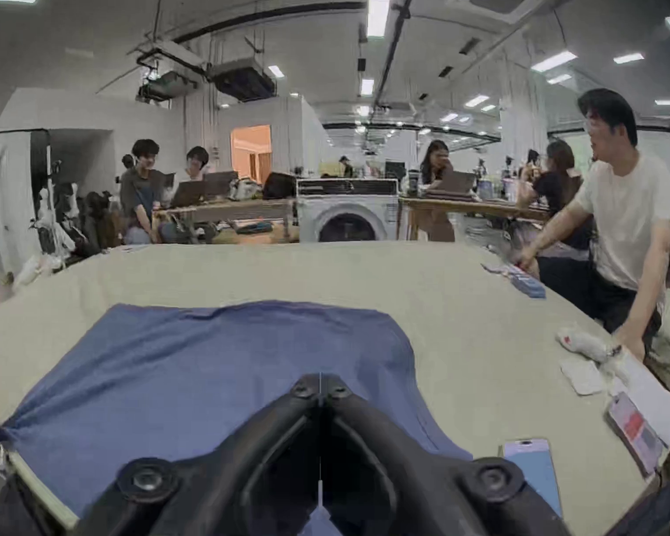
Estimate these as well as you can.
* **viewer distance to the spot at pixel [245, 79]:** 4.20 meters
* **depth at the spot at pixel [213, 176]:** 1.61 meters
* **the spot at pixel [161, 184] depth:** 1.65 meters
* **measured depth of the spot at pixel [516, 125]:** 4.45 meters
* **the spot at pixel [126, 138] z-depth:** 3.43 meters
